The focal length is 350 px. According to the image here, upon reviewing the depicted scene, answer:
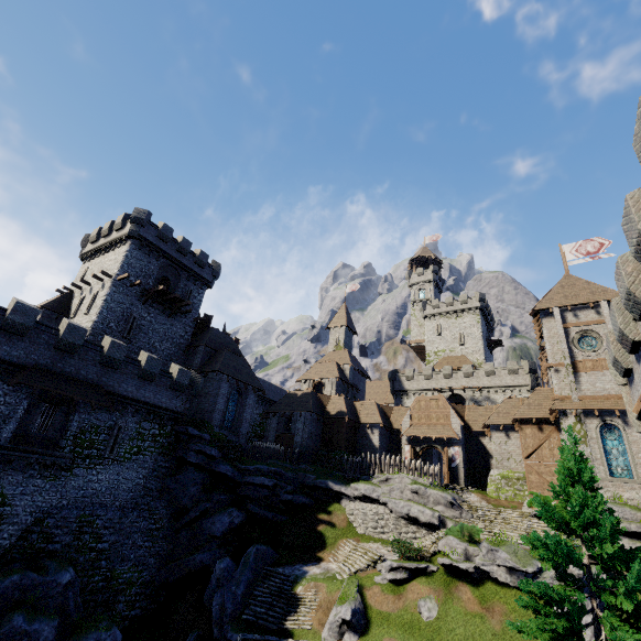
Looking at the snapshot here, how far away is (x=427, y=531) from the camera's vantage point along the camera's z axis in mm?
28331

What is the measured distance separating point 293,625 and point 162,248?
109ft

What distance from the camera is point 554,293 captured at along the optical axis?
109 feet

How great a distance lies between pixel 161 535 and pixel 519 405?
3430 centimetres

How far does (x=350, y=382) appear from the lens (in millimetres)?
51127

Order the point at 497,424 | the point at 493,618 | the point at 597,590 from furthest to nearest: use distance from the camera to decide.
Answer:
1. the point at 497,424
2. the point at 493,618
3. the point at 597,590

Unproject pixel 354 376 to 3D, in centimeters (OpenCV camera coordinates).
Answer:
(497, 821, 5276)

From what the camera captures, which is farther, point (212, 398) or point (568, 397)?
point (212, 398)

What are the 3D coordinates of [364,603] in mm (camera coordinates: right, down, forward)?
(2566, 16701, 21497)

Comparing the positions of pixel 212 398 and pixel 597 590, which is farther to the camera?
pixel 212 398

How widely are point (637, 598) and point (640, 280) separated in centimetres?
945

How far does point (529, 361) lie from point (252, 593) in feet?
145

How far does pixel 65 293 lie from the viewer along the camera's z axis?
3569cm

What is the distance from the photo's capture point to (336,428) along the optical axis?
41.7 metres

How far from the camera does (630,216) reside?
932cm

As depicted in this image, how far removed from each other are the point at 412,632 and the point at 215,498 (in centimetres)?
1725

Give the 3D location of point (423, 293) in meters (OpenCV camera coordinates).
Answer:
(21.52, -5.72, 73.74)

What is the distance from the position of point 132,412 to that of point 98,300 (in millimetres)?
11925

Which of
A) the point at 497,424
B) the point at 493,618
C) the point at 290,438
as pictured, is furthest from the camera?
the point at 290,438

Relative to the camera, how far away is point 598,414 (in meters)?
27.2

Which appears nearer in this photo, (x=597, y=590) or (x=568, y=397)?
(x=597, y=590)

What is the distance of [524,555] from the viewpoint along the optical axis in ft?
66.9

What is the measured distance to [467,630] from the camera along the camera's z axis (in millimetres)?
18573
